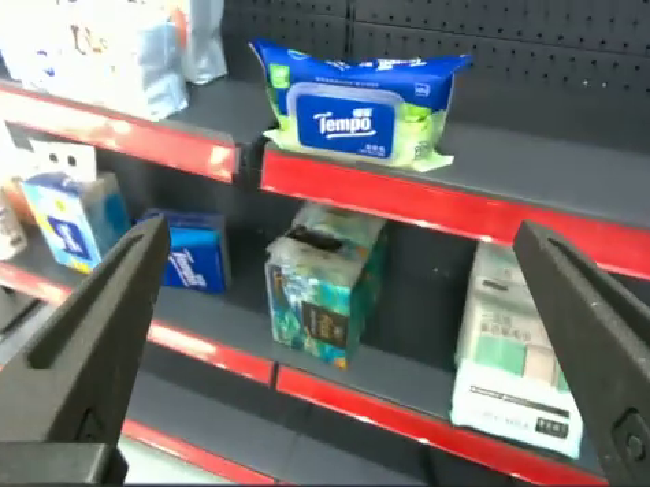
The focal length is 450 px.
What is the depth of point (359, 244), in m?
0.657
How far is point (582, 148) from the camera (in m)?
0.476
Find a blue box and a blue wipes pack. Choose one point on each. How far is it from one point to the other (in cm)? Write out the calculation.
Blue box: pixel (80, 209), depth ~ 75.4 cm
Blue wipes pack: pixel (361, 111), depth ~ 40.8 cm
Gap across the image ~ 43.6 cm
Depth gap = 75.4 - 40.8 = 34.6 cm
Distance = sqrt(gap across the image**2 + depth gap**2) = sqrt(43.6**2 + 34.6**2) = 55.7 cm
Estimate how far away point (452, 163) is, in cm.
44.9
